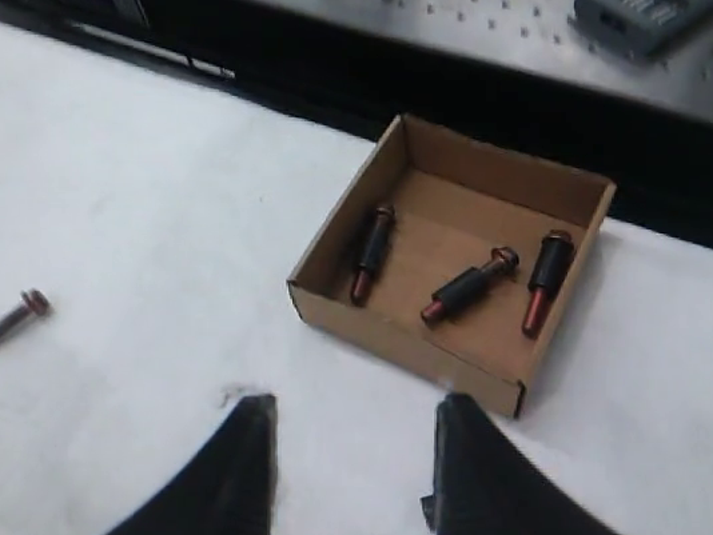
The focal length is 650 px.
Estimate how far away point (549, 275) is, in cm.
41.2
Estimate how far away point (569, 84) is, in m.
0.449
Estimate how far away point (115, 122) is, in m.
0.557
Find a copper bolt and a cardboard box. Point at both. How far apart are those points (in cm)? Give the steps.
Copper bolt: at (34, 306), depth: about 44.8 cm
Cardboard box: at (467, 196), depth: about 47.3 cm
Gap across the image: about 31.1 cm
Depth gap = 47.3 - 44.8 = 2.5 cm
Distance = sqrt(gap across the image^2 + depth gap^2) = sqrt(31.1^2 + 2.5^2) = 31.2 cm
